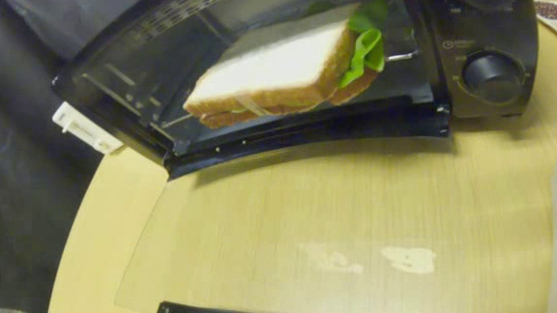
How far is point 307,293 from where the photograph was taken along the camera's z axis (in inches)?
8.02

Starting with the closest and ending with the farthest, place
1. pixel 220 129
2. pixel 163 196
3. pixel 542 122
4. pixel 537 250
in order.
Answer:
pixel 537 250 < pixel 542 122 < pixel 220 129 < pixel 163 196

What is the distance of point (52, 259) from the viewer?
65.5 cm

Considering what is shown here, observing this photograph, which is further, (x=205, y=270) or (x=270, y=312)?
(x=205, y=270)

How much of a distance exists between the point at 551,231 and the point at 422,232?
9.0 cm

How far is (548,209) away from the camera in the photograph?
0.148m

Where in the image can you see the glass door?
(359, 267)

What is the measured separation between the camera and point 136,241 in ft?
1.179

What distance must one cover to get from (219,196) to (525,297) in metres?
0.279

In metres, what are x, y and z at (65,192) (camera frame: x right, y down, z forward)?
(-0.557, 0.060, 0.693)

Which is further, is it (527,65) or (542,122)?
(542,122)

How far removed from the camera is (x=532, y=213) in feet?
0.502

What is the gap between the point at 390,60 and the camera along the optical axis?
198mm

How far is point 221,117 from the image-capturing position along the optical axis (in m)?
0.216

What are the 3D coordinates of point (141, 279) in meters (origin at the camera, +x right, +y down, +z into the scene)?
(-0.162, 0.149, 0.314)

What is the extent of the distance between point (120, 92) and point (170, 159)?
0.102 metres

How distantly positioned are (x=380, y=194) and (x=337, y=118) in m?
0.077

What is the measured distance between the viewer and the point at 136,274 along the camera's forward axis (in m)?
0.324
